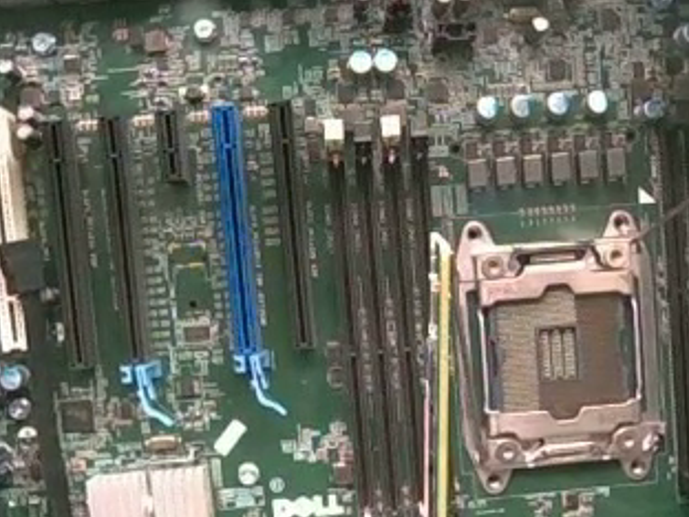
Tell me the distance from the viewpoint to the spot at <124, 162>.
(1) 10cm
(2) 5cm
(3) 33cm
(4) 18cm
(3) 33cm
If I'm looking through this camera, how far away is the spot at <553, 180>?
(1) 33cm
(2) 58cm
(1) 33cm
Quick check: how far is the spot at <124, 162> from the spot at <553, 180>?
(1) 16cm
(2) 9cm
(1) 16cm
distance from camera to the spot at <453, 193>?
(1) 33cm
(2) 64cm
(1) 33cm
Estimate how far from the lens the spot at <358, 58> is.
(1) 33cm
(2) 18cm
(1) 33cm
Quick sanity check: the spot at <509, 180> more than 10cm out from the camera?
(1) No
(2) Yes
(2) Yes
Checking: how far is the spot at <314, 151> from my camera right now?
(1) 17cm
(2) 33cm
(2) 33cm
